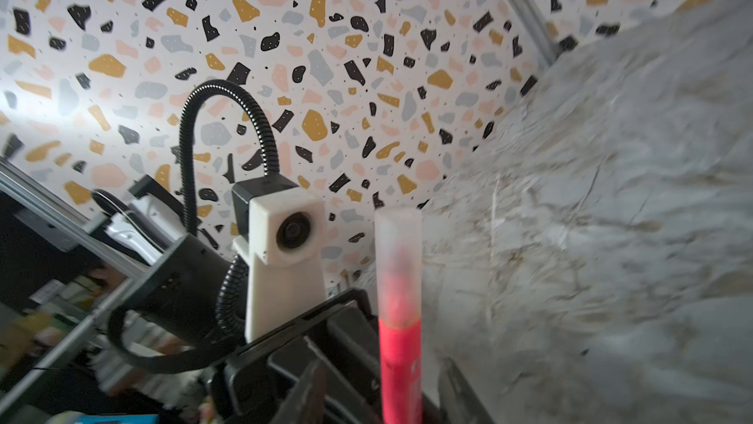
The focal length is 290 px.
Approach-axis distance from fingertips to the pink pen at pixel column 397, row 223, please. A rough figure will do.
Estimated 2 cm.
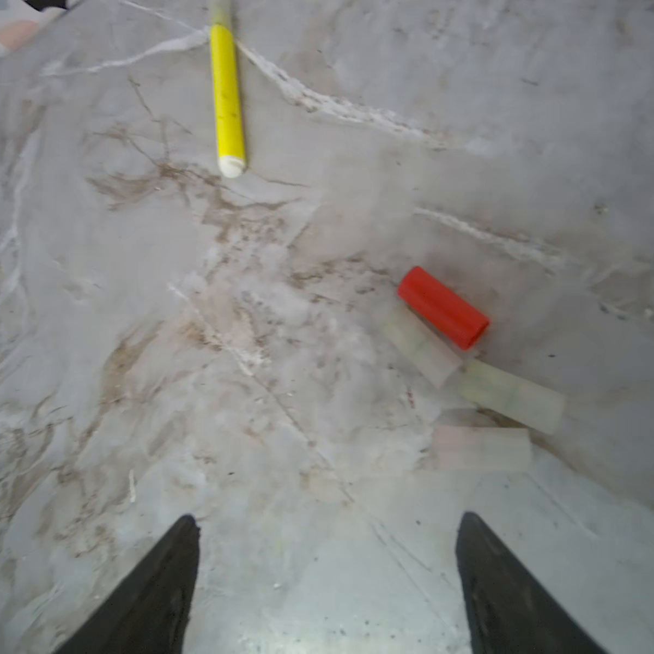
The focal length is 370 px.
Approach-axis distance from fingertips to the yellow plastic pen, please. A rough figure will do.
Estimated 21 cm.
